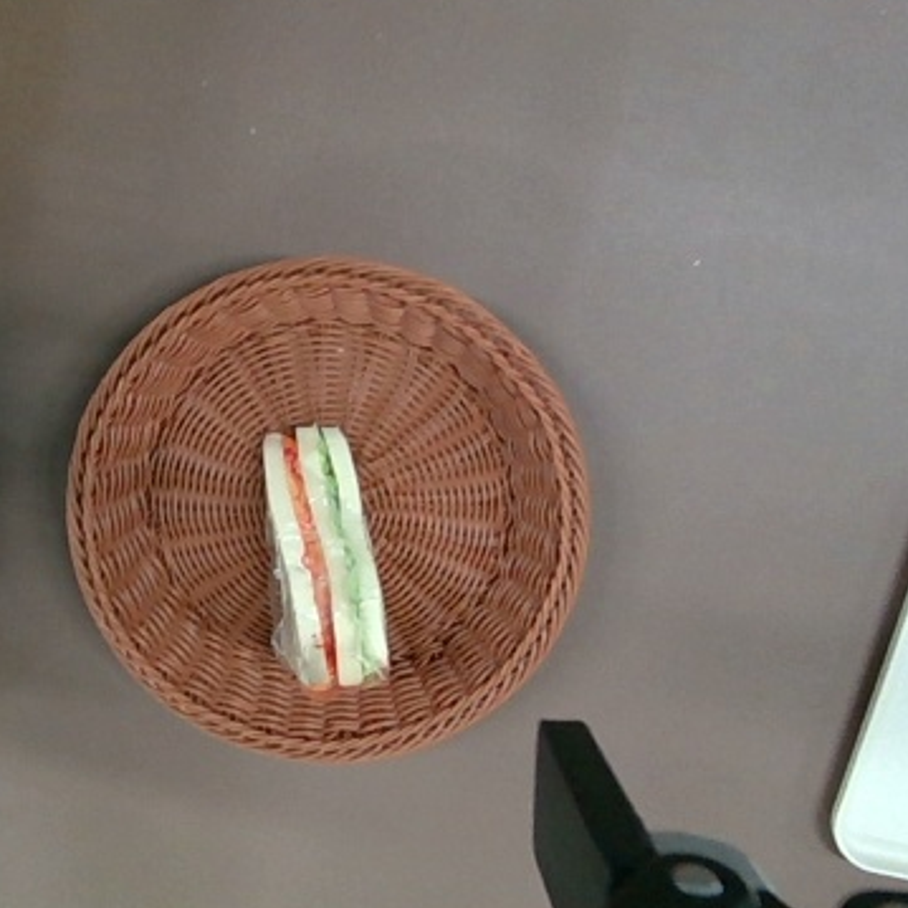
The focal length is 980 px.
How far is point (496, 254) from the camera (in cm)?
56.9
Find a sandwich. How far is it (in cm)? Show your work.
Location: (330, 636)
Opposite edges: (309, 427), (335, 686)
Apparent size = sqrt((335 - 309)^2 + (686 - 427)^2) = 260 px
Actual size ≈ 14.5 cm
Depth = focal length * actual size / apparent size = 980 * 14.5 / 260 = 54.7 cm
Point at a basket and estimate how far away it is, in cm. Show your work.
Location: (454, 418)
Opposite edges: (69, 509), (588, 509)
Apparent size = 588 - 69 = 519 px
Actual size ≈ 29.3 cm
Depth = focal length * actual size / apparent size = 980 * 29.3 / 519 = 55.3 cm
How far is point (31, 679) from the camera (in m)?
0.637
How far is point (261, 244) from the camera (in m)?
0.576
